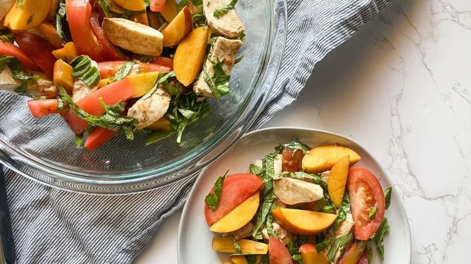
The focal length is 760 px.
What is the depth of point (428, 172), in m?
0.739
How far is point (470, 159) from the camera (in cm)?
74.2
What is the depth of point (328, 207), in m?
0.692
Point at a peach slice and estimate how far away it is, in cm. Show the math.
Pixel: (303, 220)
Edge pixels: (273, 216), (333, 222)
Size in the image = sqrt((333 - 273)^2 + (222 - 216)^2) = 60 px
True size ≈ 5.4 cm
Depth = focal length * true size / size in the image = 760 * 5.4 / 60 = 68.4 cm
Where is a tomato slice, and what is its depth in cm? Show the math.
Pixel: (365, 201)
Edge pixels: (361, 167), (369, 237)
Size in the image = sqrt((369 - 361)^2 + (237 - 167)^2) = 70 px
True size ≈ 6.5 cm
Depth = focal length * true size / size in the image = 760 * 6.5 / 70 = 70.6 cm
